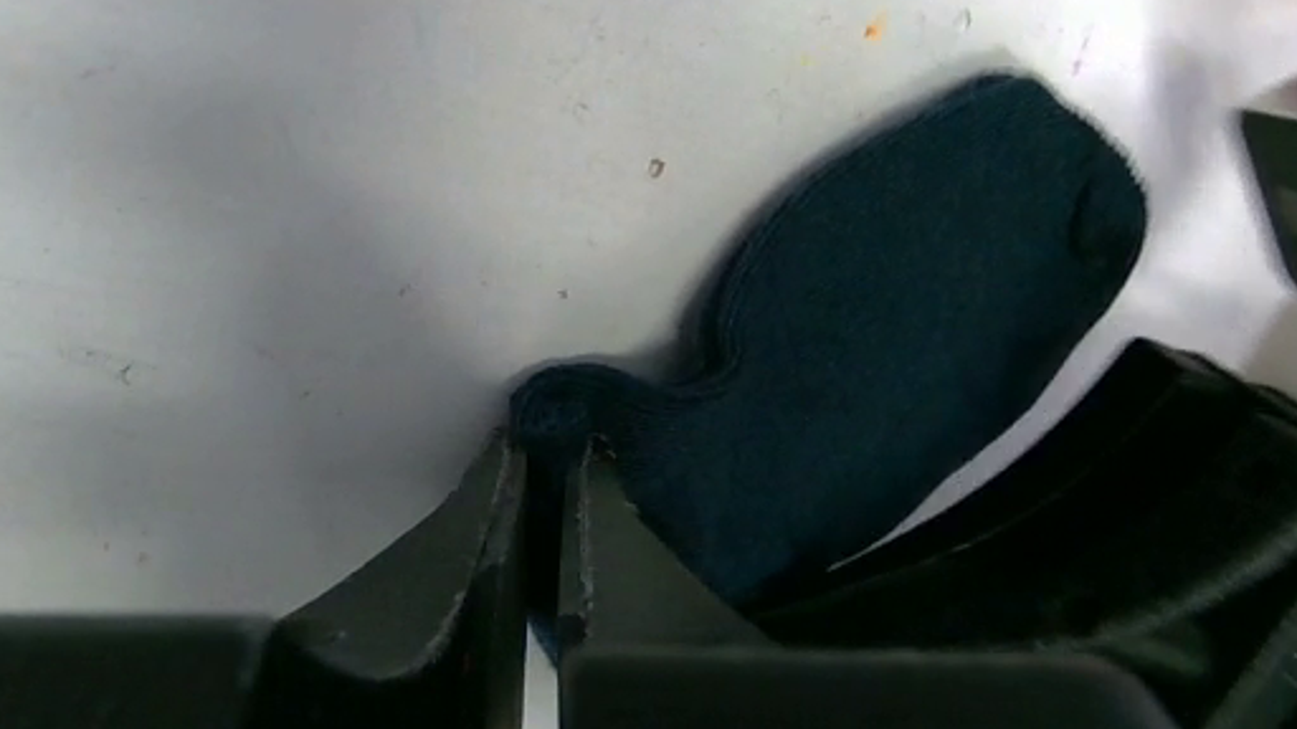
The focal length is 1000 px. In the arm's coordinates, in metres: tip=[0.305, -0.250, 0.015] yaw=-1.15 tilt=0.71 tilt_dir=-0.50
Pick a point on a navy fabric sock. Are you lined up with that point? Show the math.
Navy fabric sock: at (915, 292)
Going straight down, the gripper lands at: (531, 431)
Gap right in the image ≈ 0.073 m
Gap up in the image ≈ 0.010 m
Image right, in the arm's axes = (cos(yaw), sin(yaw)) = (cos(-1.15), sin(-1.15)) = (0.408, -0.913)
Image up, in the arm's axes = (-sin(yaw), cos(yaw)) = (0.913, 0.408)
Move = gap right * image right + gap up * image up = 0.073 * (0.408, -0.913) + 0.010 * (0.913, 0.408) = (0.039, -0.063) m
Goal = tip + move = (0.305, -0.250) + (0.039, -0.063) = (0.344, -0.313) m
Distance to move = sqrt(0.039^2 + (-0.063)^2) = 0.074 m
Lined up (within 0.02 m)? 0.074 >= 0.02, so no
